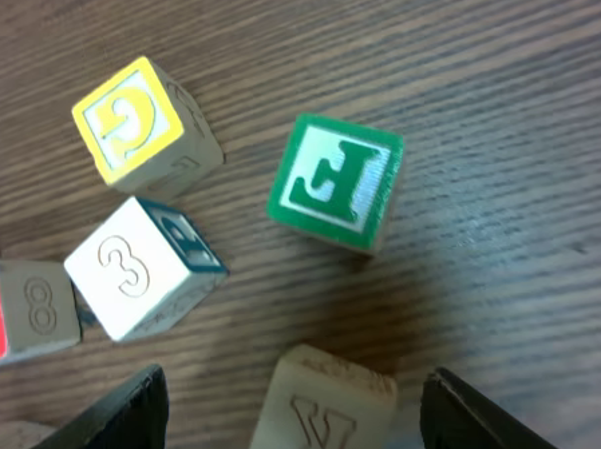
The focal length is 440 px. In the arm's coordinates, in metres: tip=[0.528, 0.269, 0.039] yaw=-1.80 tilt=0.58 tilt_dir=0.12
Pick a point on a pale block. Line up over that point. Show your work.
Pale block: at (329, 406)
Spot straight below the gripper: (301, 379)
Error right in the picture ≈ 0.007 m
Error up in the picture ≈ -0.005 m
Picture right, in the arm's axes = (cos(yaw), sin(yaw)) = (cos(-1.80), sin(-1.80)) = (-0.227, -0.974)
Picture up, in the arm's axes = (-sin(yaw), cos(yaw)) = (0.974, -0.227)
Move = error right × picture right + error up × picture up = 0.007 × (-0.227, -0.974) + (-0.005) × (0.974, -0.227) = (-0.006, -0.006) m
Target = tip + move = (0.528, 0.269) + (-0.006, -0.006) = (0.522, 0.263) m
Length of the move = √((-0.006)² + (-0.006)²) = 0.008 m
Lined up before moving (within 0.02 m)? 0.008 < 0.02, so yes
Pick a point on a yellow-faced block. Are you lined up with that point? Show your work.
Yellow-faced block: at (154, 148)
Spot straight below the gripper: (301, 379)
Error right in the picture ≈ -0.044 m
Error up in the picture ≈ 0.062 m
Picture right, in the arm's axes = (cos(yaw), sin(yaw)) = (cos(-1.80), sin(-1.80)) = (-0.227, -0.974)
Picture up, in the arm's axes = (-sin(yaw), cos(yaw)) = (0.974, -0.227)
Move = error right × picture right + error up × picture up = -0.044 × (-0.227, -0.974) + 0.062 × (0.974, -0.227) = (0.070, 0.029) m
Target = tip + move = (0.528, 0.269) + (0.070, 0.029) = (0.598, 0.298) m
Length of the move = √(0.070² + 0.029²) = 0.076 m
Lined up (within 0.02 m)? 0.076 ≥ 0.02, so no
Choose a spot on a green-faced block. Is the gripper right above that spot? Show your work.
Green-faced block: at (332, 187)
Spot straight below the gripper: (301, 379)
Error right in the picture ≈ 0.008 m
Error up in the picture ≈ 0.048 m
Picture right, in the arm's axes = (cos(yaw), sin(yaw)) = (cos(-1.80), sin(-1.80)) = (-0.227, -0.974)
Picture up, in the arm's axes = (-sin(yaw), cos(yaw)) = (0.974, -0.227)
Move = error right × picture right + error up × picture up = 0.008 × (-0.227, -0.974) + 0.048 × (0.974, -0.227) = (0.045, -0.019) m
Target = tip + move = (0.528, 0.269) + (0.045, -0.019) = (0.573, 0.250) m
Length of the move = √(0.045² + (-0.019)²) = 0.049 m
Lined up (within 0.02 m)? 0.049 ≥ 0.02, so no
